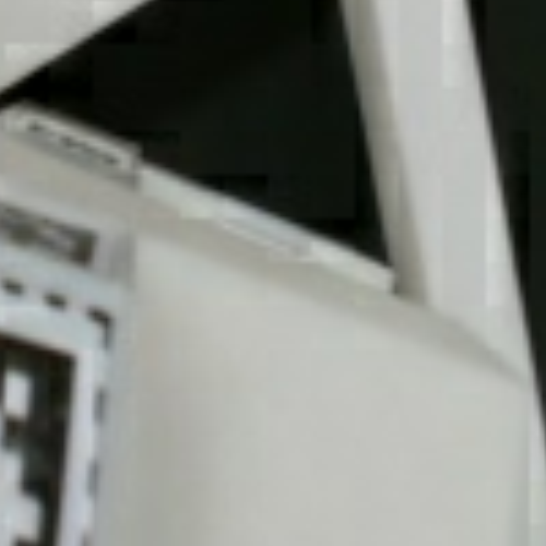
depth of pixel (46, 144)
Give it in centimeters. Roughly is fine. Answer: 17cm
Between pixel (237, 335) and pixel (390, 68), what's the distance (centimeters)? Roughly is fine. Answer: 8cm
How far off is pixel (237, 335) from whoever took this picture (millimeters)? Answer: 128mm
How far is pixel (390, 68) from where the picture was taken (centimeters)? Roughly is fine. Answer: 20cm
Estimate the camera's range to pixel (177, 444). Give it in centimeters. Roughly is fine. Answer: 13cm
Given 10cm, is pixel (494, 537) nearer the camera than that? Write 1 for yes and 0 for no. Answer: 0
